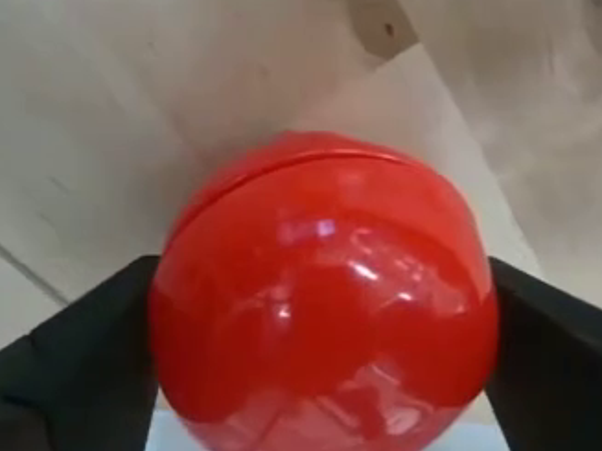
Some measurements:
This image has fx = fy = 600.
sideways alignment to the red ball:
0.4 centimetres to the left
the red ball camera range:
7.7 centimetres
